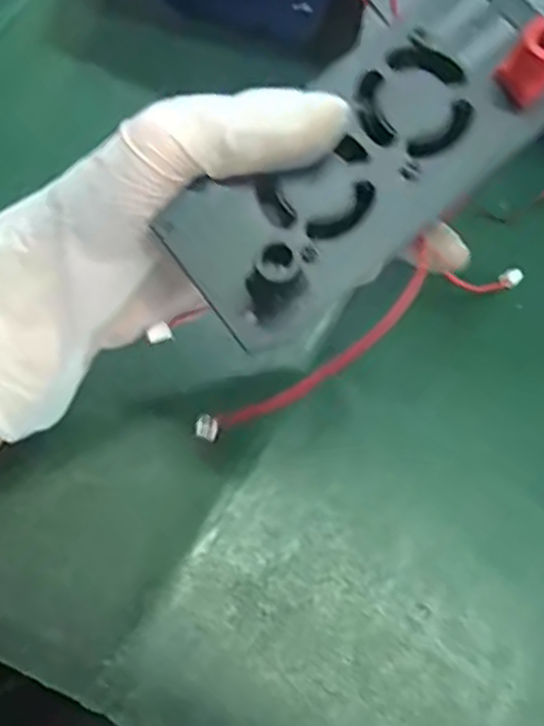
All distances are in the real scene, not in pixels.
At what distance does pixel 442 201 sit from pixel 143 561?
0.17 m

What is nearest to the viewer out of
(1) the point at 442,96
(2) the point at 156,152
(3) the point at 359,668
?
(2) the point at 156,152

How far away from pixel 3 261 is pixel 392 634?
7.57 inches

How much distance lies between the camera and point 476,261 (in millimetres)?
348

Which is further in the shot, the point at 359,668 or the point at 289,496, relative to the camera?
the point at 289,496

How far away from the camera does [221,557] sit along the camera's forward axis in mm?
284

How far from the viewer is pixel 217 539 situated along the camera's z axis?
28.7 centimetres

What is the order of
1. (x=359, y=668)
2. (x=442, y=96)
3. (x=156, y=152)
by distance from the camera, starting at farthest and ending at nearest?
(x=359, y=668) > (x=442, y=96) > (x=156, y=152)

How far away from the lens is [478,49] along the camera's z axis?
238 mm

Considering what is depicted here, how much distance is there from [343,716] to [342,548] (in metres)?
0.06

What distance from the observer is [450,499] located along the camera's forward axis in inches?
11.85

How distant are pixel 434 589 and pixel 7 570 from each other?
0.16 meters

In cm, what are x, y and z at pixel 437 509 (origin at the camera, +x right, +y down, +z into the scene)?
(6.9, 6.1, 29.8)

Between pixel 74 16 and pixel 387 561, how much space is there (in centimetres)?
33.7

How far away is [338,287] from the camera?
22.6 centimetres

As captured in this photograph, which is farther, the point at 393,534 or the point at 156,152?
the point at 393,534

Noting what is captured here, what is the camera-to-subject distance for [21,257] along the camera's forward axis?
23.5 centimetres

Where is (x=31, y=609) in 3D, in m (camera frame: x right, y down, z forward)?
(-0.089, 0.092, 0.271)

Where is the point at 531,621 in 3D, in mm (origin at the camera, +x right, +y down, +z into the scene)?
(101, 101, 278)

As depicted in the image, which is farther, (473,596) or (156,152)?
(473,596)

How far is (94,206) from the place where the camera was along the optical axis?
0.22 meters

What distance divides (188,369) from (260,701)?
134 mm

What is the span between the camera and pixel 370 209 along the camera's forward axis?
22.7cm
